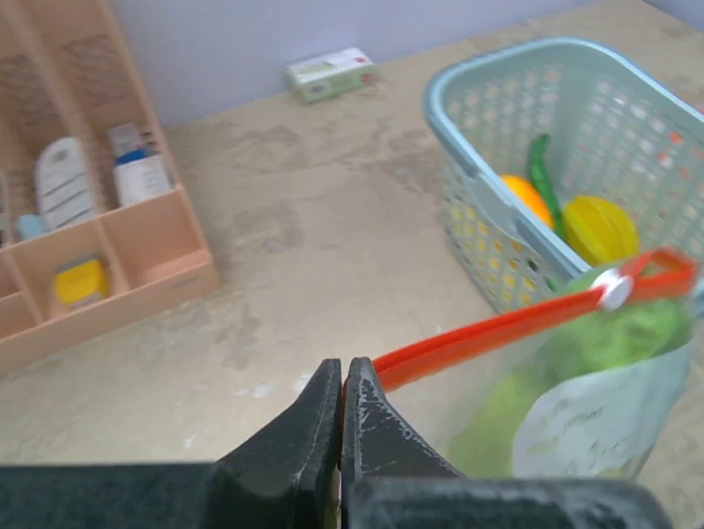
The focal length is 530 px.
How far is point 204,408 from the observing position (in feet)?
1.535

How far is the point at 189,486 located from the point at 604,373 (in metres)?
0.214

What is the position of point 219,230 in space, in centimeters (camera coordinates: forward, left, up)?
(60.9, 15.1, 3.9)

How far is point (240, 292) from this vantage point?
548mm

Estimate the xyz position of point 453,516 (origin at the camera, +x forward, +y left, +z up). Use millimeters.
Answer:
(30, -6, -15)

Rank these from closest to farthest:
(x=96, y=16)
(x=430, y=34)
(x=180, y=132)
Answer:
1. (x=96, y=16)
2. (x=180, y=132)
3. (x=430, y=34)

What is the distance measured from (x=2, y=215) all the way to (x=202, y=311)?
0.248 m

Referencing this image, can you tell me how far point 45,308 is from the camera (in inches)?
19.83

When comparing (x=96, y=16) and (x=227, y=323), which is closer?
(x=227, y=323)

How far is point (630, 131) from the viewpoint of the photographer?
18.78 inches

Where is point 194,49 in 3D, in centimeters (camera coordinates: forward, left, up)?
(70.0, 20.5, 28.1)

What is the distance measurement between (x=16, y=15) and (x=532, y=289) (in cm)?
55.9

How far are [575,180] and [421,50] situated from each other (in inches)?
15.28

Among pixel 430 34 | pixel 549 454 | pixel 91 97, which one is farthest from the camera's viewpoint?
pixel 430 34

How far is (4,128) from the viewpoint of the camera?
2.114 feet

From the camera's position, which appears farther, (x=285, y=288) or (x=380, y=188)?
(x=380, y=188)

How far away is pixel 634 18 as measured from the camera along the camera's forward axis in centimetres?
84.6

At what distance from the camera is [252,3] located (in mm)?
688

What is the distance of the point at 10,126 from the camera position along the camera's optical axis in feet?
2.163

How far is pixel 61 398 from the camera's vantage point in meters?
0.486

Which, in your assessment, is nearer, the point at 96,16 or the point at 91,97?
the point at 96,16

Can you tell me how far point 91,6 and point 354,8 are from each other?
334mm

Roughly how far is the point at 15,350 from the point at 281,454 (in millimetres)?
519
